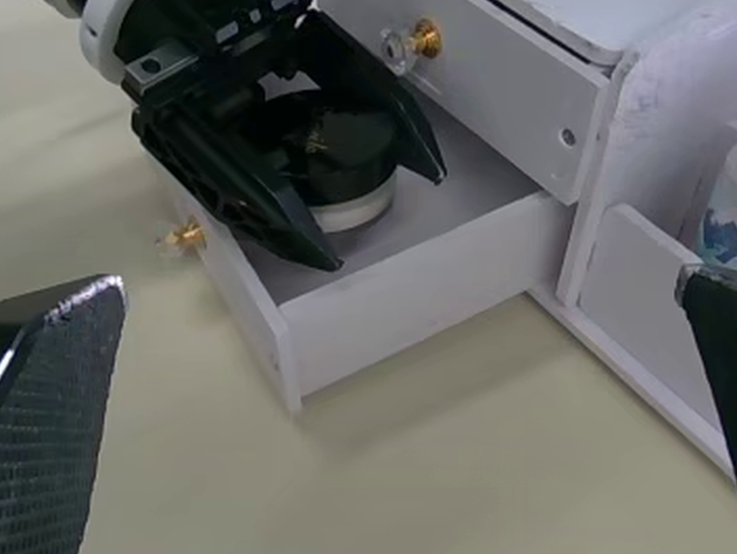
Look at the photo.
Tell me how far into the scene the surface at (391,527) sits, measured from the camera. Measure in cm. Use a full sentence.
In camera coordinates, the surface at (391,527) has a depth of 25.8 centimetres.

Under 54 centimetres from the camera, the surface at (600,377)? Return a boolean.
True

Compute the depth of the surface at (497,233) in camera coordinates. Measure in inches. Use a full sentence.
Relative to the camera, the surface at (497,233) sits at a depth of 10.9 inches.

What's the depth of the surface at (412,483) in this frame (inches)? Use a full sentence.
From the viewpoint of this photo, the surface at (412,483) is 10.6 inches away.

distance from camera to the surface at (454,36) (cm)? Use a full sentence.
Along the camera's viewing axis, the surface at (454,36) is 27.3 centimetres out.

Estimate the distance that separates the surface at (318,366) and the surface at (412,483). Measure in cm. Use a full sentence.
A string stretched from the surface at (318,366) to the surface at (412,483) would measure 4.9 centimetres.

